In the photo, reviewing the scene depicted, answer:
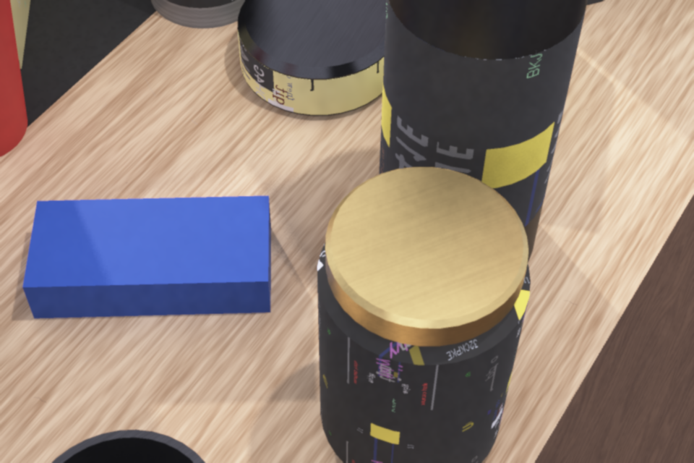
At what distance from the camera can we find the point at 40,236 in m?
0.53

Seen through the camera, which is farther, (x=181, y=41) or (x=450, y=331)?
(x=181, y=41)

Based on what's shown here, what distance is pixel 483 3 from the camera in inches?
15.80

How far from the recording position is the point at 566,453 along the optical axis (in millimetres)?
1445

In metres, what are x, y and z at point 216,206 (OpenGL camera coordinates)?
(-0.060, 0.012, -0.540)

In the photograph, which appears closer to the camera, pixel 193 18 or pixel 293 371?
pixel 293 371

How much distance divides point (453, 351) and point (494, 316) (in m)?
0.02

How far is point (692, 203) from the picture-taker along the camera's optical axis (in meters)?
1.69

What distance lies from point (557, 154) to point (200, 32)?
20.9 cm

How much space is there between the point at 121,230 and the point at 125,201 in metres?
0.02

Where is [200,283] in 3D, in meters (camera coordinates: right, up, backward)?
(-0.065, -0.023, -0.514)

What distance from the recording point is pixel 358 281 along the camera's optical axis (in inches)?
15.47

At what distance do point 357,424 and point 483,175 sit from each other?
11.2 centimetres

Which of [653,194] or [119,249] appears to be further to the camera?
[653,194]

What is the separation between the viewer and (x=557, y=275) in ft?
1.80

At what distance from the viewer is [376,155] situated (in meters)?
0.59

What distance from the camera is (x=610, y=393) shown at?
1498mm
